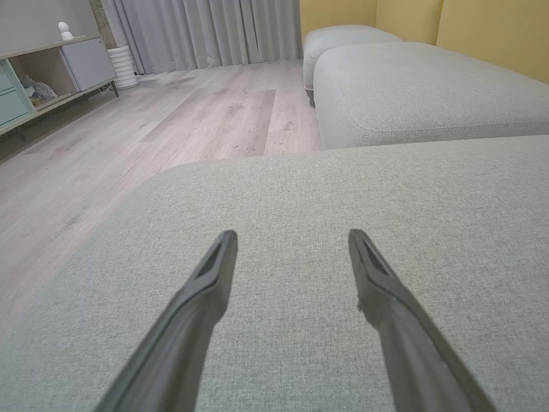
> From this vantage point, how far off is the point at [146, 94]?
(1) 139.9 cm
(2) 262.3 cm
(2)
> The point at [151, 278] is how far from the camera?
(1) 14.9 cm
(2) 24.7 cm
(2)
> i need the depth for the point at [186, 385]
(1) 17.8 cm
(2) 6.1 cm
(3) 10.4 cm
(2)
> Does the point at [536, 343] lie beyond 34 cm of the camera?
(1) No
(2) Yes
(1)
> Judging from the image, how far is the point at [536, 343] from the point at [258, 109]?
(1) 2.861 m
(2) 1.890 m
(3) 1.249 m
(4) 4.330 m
(2)
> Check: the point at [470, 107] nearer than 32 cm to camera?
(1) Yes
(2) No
(2)
